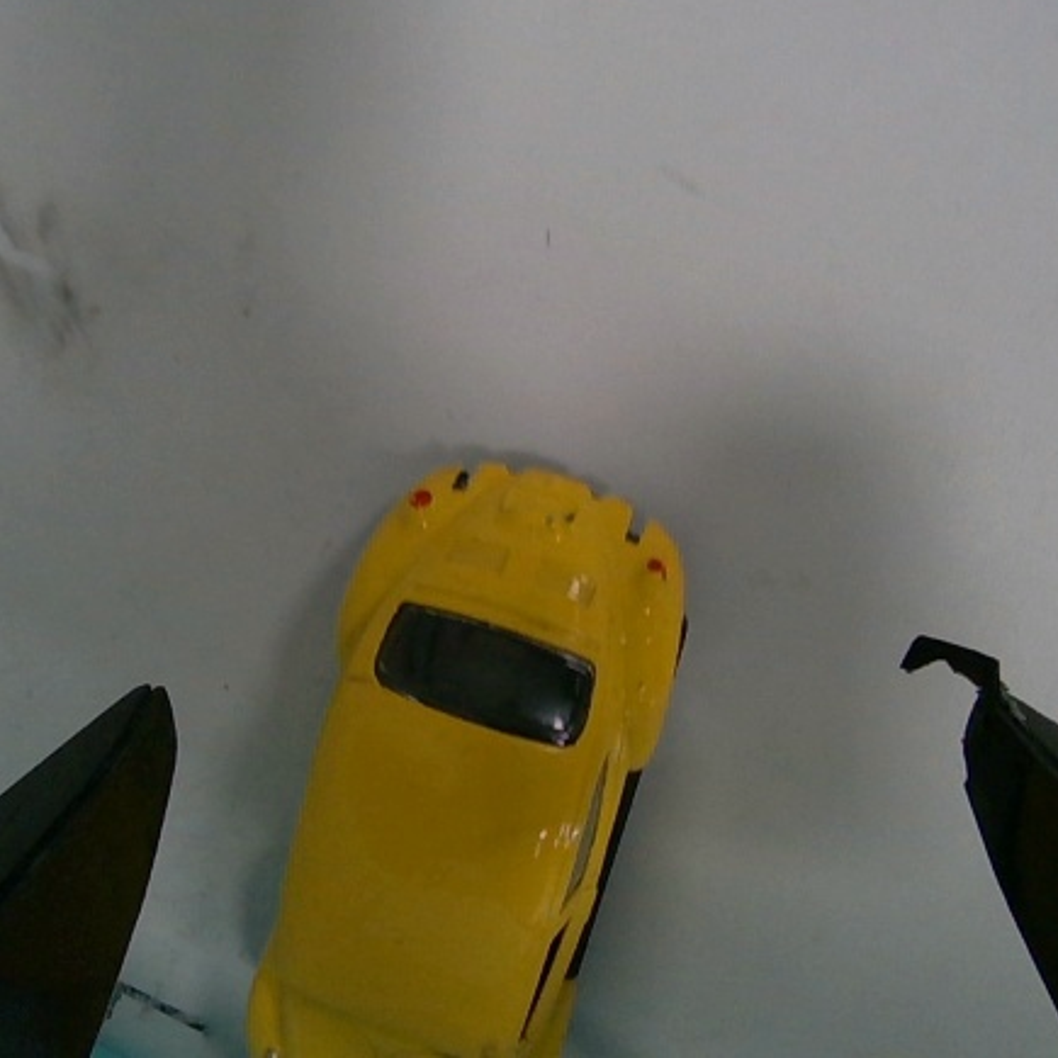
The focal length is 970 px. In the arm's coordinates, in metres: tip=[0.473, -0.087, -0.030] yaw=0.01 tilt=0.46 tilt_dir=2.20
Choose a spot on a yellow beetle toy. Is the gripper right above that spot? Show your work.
Yellow beetle toy: at (475, 803)
Spot straight below the gripper: (568, 652)
Gap right in the image ≈ -0.009 m
Gap up in the image ≈ -0.018 m
Image right, in the arm's axes = (cos(yaw), sin(yaw)) = (cos(0.01), sin(0.01)) = (1.000, 0.010)
Image up, in the arm's axes = (-sin(yaw), cos(yaw)) = (-0.010, 1.000)
Move = gap right × image right + gap up × image up = -0.009 × (1.000, 0.010) + (-0.018) × (-0.010, 1.000) = (-0.009, -0.018) m
Target = tip + move = (0.473, -0.087) + (-0.009, -0.018) = (0.464, -0.105) m
Distance to move = √((-0.009)² + (-0.018)²) = 0.02012 m
Lined up (within 0.02 m)? 0.02012 ≥ 0.02, so no
